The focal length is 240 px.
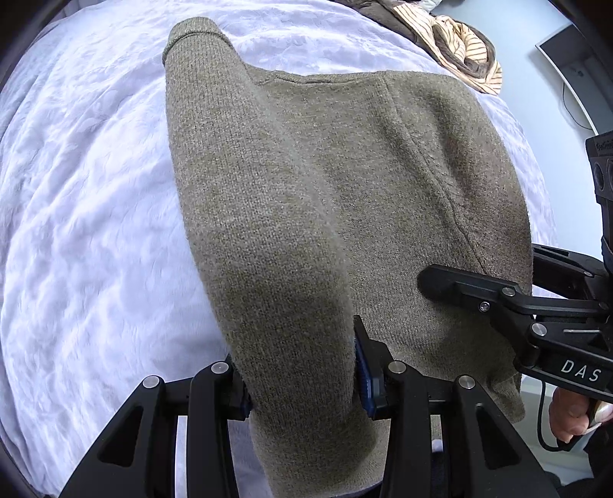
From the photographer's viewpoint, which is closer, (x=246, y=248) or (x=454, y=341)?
(x=246, y=248)

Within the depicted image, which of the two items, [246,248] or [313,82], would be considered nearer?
[246,248]

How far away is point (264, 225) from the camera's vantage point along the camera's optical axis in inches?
2.94

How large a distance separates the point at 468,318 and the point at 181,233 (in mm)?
242

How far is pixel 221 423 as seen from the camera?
5.1 cm

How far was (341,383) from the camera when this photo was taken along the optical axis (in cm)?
7.8

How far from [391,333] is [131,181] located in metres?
0.27

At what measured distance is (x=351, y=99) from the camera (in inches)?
6.59

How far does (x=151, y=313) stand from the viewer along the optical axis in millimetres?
165

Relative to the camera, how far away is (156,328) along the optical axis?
0.16 metres

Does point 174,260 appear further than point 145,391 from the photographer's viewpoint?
Yes

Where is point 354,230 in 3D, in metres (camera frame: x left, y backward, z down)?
(-0.031, -0.155, -0.021)

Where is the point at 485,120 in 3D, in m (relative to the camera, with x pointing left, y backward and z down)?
(-0.184, -0.160, -0.146)

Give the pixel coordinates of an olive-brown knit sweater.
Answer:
[306, 191]

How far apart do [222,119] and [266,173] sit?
0.110 ft

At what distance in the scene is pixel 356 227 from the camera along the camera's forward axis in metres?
0.16

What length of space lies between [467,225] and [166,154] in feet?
0.93

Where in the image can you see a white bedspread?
(84,214)

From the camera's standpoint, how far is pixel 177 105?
79 mm
